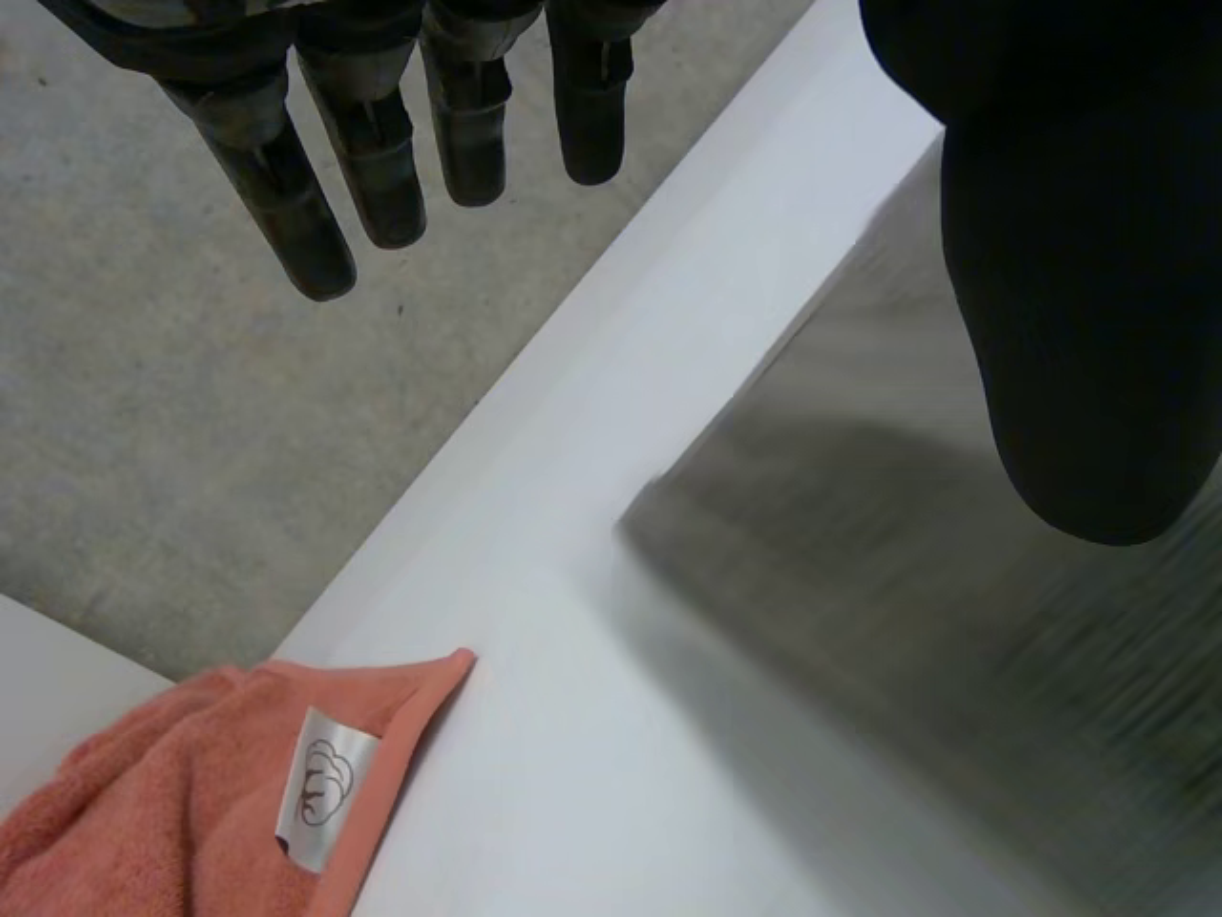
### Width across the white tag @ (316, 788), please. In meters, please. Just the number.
0.025

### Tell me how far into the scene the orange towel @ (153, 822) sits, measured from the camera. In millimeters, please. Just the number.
343

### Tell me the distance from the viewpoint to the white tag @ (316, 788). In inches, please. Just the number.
11.1

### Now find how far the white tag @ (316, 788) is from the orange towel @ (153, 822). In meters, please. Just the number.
0.125

